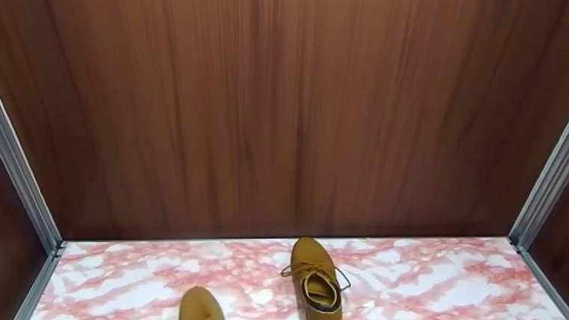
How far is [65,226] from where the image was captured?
3.124ft

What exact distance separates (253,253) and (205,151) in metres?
0.277

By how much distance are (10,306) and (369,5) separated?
3.226 feet

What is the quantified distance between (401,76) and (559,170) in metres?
0.431

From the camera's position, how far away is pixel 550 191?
0.969 meters

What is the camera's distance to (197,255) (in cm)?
92.9

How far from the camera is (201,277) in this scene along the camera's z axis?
873mm

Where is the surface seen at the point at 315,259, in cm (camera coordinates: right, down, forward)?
(6.7, 22.3, 87.8)

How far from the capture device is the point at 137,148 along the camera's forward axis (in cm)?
85.3

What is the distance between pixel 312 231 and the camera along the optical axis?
101.0 centimetres

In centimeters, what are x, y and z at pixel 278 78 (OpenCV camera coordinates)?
(-1.3, -15.9, 79.0)

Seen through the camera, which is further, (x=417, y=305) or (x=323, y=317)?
(x=417, y=305)

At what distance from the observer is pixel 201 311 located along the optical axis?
28.99 inches

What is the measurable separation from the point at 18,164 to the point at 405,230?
94.1 cm

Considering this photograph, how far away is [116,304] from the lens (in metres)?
0.796

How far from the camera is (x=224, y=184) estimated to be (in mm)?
922

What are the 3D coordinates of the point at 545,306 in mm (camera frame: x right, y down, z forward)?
(534, 304, 866)

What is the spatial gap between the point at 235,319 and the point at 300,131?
419 mm

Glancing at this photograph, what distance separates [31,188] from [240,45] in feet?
1.956

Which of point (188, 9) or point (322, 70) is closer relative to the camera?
point (188, 9)
